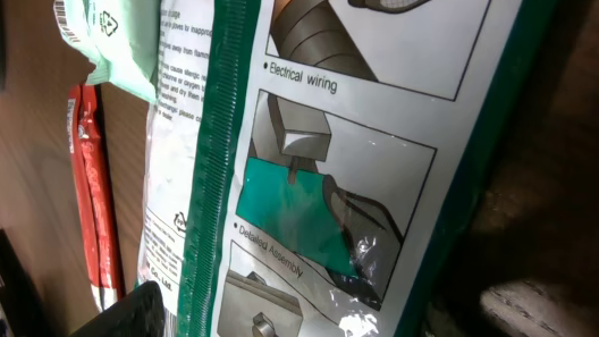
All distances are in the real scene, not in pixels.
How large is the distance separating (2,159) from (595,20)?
494 mm

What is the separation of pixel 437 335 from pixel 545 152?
4.3 centimetres

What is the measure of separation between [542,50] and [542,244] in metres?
0.04

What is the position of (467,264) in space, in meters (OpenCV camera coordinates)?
(0.039, 0.023, 0.087)

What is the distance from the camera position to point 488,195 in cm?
8.3

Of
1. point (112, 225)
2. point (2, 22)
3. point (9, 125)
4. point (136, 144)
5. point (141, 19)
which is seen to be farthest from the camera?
point (9, 125)

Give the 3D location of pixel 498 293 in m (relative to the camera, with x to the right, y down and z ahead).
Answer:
(0.045, 0.028, 0.084)

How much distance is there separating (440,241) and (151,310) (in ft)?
0.23

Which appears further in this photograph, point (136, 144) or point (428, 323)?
point (136, 144)

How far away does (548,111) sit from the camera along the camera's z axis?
7.4 centimetres

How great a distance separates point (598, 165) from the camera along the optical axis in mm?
70

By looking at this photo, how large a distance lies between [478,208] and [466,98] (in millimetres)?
25

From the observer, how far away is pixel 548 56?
0.07 metres

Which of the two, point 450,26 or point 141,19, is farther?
point 141,19

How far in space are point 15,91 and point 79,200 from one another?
0.571 ft

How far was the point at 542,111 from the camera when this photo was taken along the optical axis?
2.93 inches

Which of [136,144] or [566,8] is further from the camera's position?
[136,144]

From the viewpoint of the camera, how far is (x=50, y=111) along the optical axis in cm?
26.1

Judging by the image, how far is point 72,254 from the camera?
10.80 inches

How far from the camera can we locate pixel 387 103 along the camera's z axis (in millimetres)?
87

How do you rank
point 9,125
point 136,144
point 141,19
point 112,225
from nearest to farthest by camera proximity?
1. point 141,19
2. point 136,144
3. point 112,225
4. point 9,125

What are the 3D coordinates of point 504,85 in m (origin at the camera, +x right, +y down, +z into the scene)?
(0.040, -0.016, 0.075)

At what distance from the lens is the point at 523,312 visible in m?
0.08
